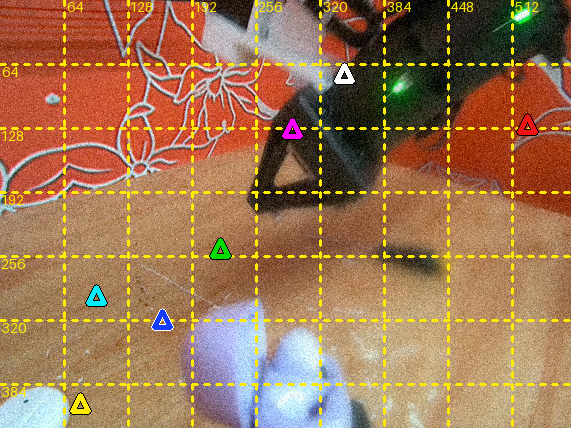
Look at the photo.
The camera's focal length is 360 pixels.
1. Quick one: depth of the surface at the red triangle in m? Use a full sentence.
The distance between the camera and the surface at the red triangle comes out to 0.658 m.
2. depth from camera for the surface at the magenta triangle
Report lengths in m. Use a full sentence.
The distance between the camera and the surface at the magenta triangle comes out to 0.202 m.
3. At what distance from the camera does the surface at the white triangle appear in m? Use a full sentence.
The camera sees the surface at the white triangle at a depth of 0.205 m.
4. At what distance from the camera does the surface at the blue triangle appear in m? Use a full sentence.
From the look of it, the surface at the blue triangle is 0.358 m from the camera.
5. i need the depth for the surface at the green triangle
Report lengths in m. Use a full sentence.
From the lens, the surface at the green triangle is about 0.471 m away.
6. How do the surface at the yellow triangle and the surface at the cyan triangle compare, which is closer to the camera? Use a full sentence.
In this photo, of the surface at the yellow triangle and the surface at the cyan triangle, the one closer to the camera is the surface at the yellow triangle.
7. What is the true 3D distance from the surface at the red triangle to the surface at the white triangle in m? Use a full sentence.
Taking depth into account, the surface at the red triangle and the surface at the white triangle are 0.626 m apart.
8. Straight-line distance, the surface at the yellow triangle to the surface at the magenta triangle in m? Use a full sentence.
Measured in 3D, the distance from the surface at the yellow triangle to the surface at the magenta triangle is 0.258 m.
